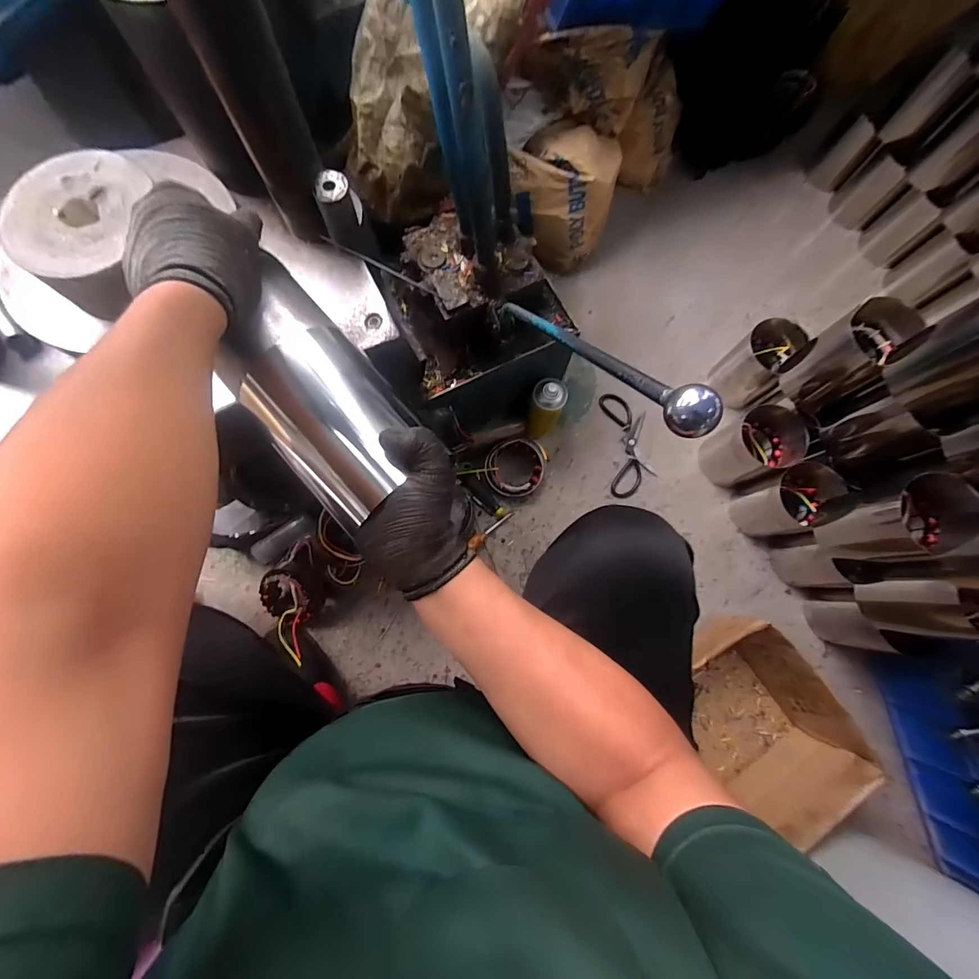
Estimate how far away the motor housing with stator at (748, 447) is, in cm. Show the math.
Edge pixels: (701, 471), (806, 421)
Actual size ≈ 23.2 cm
Size in pixels = √((806 − 701)² + (471 − 421)²) = 116 px
Focal length ≈ 430 px
Distance from the camera = focal length × actual size ÷ size in pixels = 430 × 23.2 ÷ 116 = 86.0 cm
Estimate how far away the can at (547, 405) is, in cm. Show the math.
Edge pixels: (555, 379), (537, 439)
Actual size ≈ 12.4 cm
Size in pixels = √((555 − 537)² + (439 − 379)²) = 63 px
Distance from the camera = focal length × actual size ÷ size in pixels = 430 × 12.4 ÷ 63 = 84.6 cm
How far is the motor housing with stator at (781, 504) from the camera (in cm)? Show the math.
Edge pixels: (740, 532), (841, 476)
Actual size ≈ 22.4 cm
Size in pixels = √((841 − 740)² + (532 − 476)²) = 115 px
Distance from the camera = focal length × actual size ÷ size in pixels = 430 × 22.4 ÷ 115 = 83.8 cm
